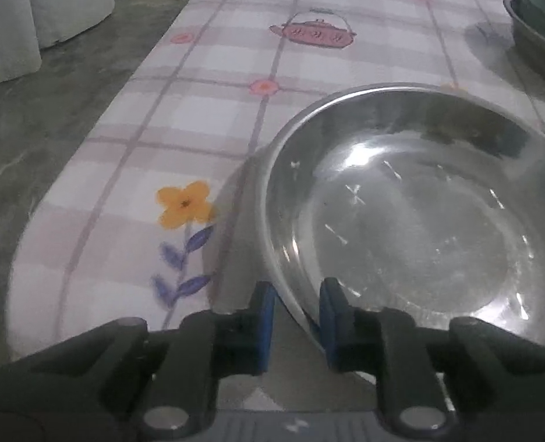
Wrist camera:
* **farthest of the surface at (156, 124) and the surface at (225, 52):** The surface at (225, 52).
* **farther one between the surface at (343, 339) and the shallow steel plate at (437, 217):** The shallow steel plate at (437, 217).
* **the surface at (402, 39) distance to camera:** 36.3 centimetres.
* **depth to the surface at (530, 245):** 20.1 centimetres.
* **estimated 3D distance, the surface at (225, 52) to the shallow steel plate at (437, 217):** 22.2 centimetres.
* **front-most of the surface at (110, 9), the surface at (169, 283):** The surface at (169, 283).
